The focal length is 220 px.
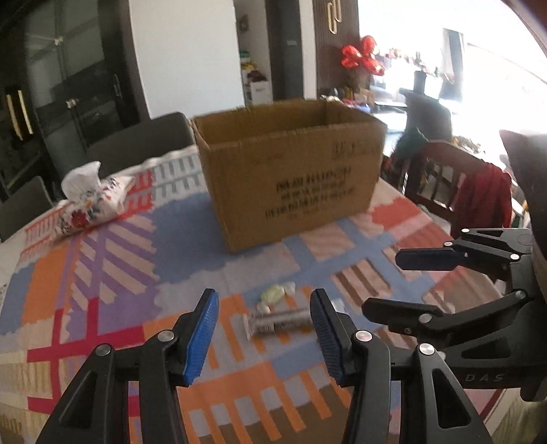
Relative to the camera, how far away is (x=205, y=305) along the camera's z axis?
0.316ft

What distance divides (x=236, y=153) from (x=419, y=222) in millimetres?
313

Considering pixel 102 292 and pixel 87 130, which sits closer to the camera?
pixel 102 292

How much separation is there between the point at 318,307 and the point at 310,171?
17.7 cm

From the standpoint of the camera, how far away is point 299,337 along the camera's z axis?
0.203m

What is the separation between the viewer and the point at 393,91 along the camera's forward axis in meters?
2.595

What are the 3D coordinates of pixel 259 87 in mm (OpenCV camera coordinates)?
(-193, -2160, 3096)

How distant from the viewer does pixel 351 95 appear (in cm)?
223.6

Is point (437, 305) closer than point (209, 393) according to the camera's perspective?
No

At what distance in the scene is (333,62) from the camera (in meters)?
2.031

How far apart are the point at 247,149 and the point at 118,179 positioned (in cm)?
37.7

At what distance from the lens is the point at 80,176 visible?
0.329 metres

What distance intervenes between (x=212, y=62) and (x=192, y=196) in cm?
114.5

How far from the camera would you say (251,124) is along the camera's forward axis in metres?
0.326

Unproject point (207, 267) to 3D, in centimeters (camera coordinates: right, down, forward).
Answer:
(-8.5, 5.8, 27.6)

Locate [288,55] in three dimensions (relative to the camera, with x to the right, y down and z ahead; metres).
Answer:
(0.240, -2.325, 2.463)

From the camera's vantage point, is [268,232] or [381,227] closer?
[268,232]

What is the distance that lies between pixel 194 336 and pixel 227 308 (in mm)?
166

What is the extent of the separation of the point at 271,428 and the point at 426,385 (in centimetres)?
16.5

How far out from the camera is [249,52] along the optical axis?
3.202m

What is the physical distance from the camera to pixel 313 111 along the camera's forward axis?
0.348 m

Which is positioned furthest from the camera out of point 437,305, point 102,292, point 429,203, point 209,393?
point 429,203

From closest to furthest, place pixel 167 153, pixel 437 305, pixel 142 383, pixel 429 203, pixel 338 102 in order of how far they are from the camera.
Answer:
pixel 142 383
pixel 437 305
pixel 338 102
pixel 429 203
pixel 167 153
